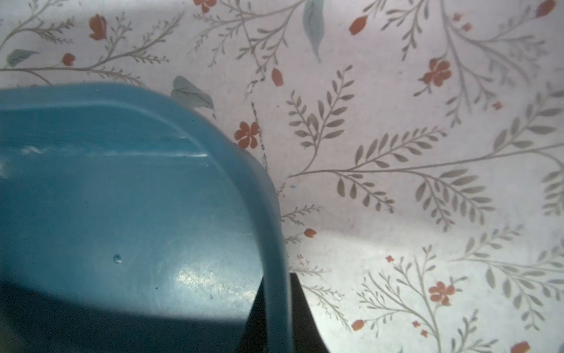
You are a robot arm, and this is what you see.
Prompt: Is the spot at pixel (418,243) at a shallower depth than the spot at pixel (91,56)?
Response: Yep

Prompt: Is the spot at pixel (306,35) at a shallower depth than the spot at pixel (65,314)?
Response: Yep

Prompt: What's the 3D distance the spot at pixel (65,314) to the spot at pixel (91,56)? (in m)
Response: Approximately 0.177 m

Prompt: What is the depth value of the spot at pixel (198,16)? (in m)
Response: Approximately 0.124 m

